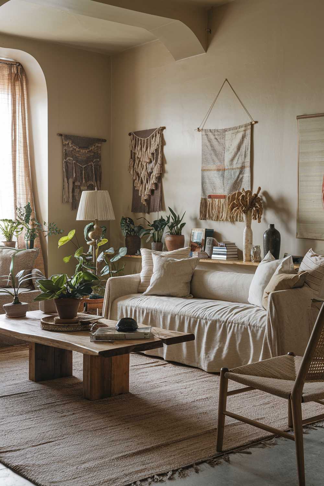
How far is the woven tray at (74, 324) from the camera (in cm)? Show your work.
Edge pixels: (40, 323), (100, 321)
Physical span ≈ 38.6 cm
Span in the image = √((100 - 40)² + (323 - 321)²) = 60 px
Focal length ≈ 540 px
Depth = focal length × physical span / span in the image = 540 × 38.6 / 60 = 347.4 cm
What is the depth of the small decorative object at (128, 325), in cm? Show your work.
Edge pixels: (115, 325), (137, 325)
Physical span ≈ 13.6 cm
Span in the image = 137 - 115 = 22 px
Depth = focal length × physical span / span in the image = 540 × 13.6 / 22 = 333.8 cm
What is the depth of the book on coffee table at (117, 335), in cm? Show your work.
Edge pixels: (91, 334), (151, 334)
Physical span ≈ 35.8 cm
Span in the image = 151 - 91 = 60 px
Depth = focal length × physical span / span in the image = 540 × 35.8 / 60 = 322.2 cm
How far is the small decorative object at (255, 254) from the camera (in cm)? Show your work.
Edge pixels: (256, 245), (256, 262)
Physical span ≈ 15.7 cm
Span in the image = 262 - 245 = 17 px
Depth = focal length × physical span / span in the image = 540 × 15.7 / 17 = 498.7 cm
